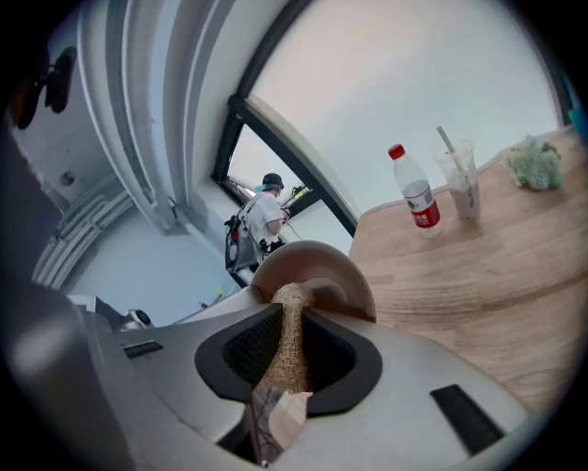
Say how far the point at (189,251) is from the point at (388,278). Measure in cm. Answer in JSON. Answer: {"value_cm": 238}
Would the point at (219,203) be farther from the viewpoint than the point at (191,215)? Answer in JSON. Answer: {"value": false}
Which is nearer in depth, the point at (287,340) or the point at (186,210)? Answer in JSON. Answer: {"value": "point at (287,340)"}
